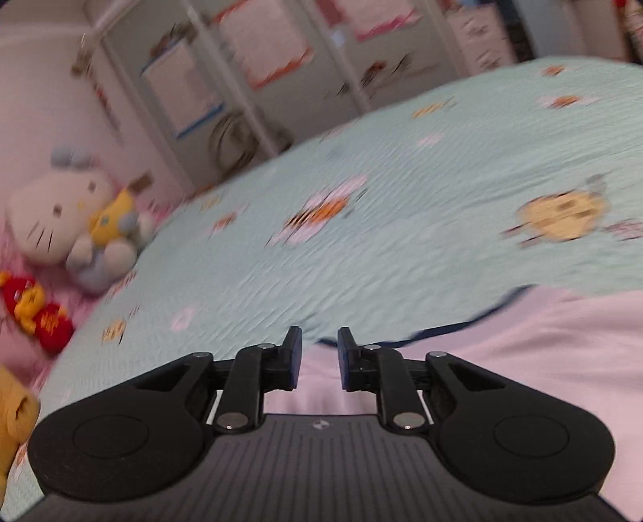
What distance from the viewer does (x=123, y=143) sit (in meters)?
1.51

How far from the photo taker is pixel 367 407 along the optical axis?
163 mm

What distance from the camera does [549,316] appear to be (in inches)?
5.95

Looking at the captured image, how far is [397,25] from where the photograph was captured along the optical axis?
4.396ft

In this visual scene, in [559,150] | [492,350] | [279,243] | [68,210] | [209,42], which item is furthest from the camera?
[209,42]

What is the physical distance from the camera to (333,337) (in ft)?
0.78

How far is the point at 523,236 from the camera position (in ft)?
0.72

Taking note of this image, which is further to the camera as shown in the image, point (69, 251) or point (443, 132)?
point (69, 251)

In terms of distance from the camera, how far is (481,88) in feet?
2.08

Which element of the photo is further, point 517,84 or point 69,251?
point 69,251

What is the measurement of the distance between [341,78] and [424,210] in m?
1.65

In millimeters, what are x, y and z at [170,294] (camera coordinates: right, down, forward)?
(-274, 58, 484)

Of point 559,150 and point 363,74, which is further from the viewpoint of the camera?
point 363,74

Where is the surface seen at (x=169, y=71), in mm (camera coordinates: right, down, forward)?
(-1053, -1297, 1534)

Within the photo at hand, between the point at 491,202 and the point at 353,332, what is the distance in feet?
0.65

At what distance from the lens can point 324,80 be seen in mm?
1605

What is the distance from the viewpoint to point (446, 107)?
622mm

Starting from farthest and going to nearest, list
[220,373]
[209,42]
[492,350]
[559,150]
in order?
[209,42] > [559,150] > [492,350] > [220,373]

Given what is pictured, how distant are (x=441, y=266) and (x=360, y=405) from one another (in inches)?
5.37

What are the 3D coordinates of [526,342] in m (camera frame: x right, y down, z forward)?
(0.123, 0.049, 0.149)

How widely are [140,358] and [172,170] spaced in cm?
196.3

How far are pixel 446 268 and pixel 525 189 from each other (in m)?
0.14

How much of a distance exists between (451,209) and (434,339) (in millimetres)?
167
